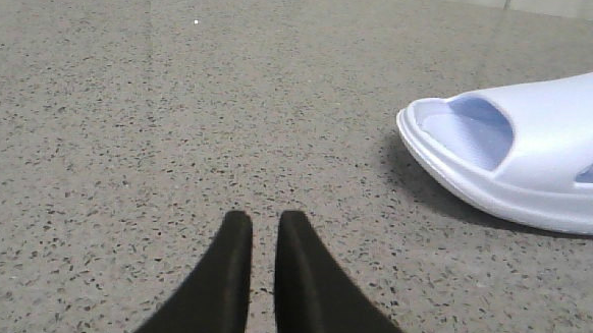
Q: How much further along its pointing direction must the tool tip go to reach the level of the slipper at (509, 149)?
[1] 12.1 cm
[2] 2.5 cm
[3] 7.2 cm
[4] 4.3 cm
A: [1] 12.1 cm
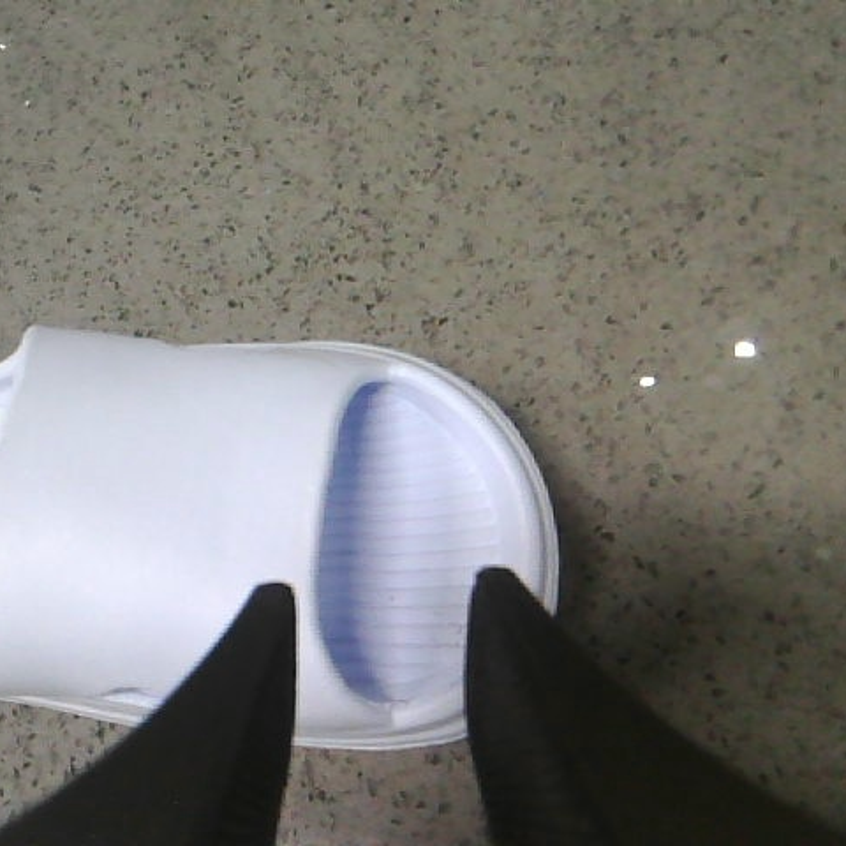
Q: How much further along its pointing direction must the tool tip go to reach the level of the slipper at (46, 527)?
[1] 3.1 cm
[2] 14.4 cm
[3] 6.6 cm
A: [3] 6.6 cm
